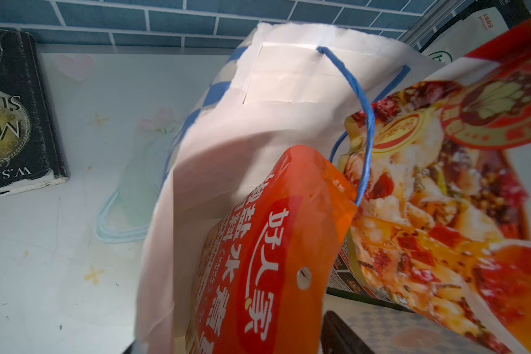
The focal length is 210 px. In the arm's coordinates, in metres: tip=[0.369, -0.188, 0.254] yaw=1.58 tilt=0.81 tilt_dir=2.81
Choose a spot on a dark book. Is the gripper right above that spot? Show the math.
Dark book: at (8, 152)
Spot straight below the gripper: (193, 278)
Error right in the picture ≈ -0.238 m
Error up in the picture ≈ 0.148 m
Picture right, in the arm's axes = (cos(yaw), sin(yaw)) = (cos(1.58), sin(1.58)) = (-0.009, 1.000)
Picture up, in the arm's axes = (-sin(yaw), cos(yaw)) = (-1.000, -0.009)
Move = error right × picture right + error up × picture up = -0.238 × (-0.009, 1.000) + 0.148 × (-1.000, -0.009) = (-0.146, -0.239) m
Goal = tip + move = (0.369, -0.188) + (-0.146, -0.239) = (0.223, -0.427) m
Distance to move = √((-0.146)² + (-0.239)²) = 0.280 m
Lined up (within 0.02 m)? 0.280 ≥ 0.02, so no
